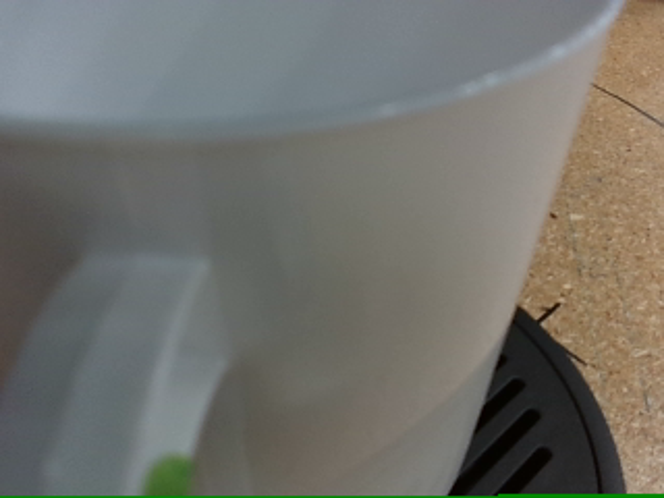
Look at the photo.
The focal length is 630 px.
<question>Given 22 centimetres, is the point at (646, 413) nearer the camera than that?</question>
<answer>yes</answer>
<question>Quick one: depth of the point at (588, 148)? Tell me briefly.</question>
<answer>25.6 centimetres or so.</answer>
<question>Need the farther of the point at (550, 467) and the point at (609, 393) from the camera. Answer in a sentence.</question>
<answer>The point at (609, 393) lies farther out.</answer>
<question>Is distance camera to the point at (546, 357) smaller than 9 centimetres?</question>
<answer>no</answer>
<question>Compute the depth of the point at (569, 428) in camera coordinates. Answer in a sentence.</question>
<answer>Its depth is about 12.7 centimetres.</answer>
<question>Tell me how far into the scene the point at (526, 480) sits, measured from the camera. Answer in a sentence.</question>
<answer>I'd estimate 12.0 centimetres.</answer>
